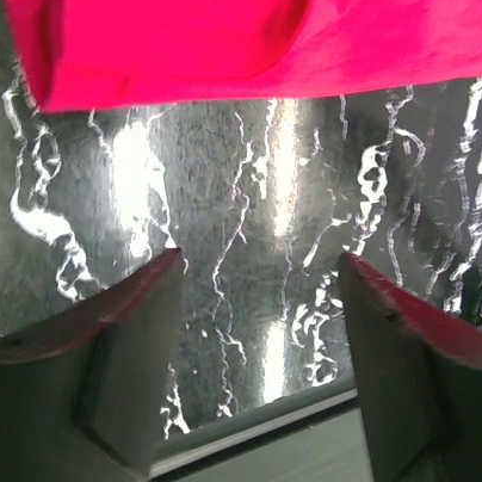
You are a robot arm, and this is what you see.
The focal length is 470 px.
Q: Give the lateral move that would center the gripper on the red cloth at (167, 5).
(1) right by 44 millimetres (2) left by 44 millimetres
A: 2
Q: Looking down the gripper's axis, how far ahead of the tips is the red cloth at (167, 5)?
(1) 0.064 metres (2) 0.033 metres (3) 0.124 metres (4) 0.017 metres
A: 3
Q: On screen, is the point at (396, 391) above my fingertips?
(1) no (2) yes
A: 1
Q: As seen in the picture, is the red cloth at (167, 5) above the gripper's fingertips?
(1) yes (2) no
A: 1
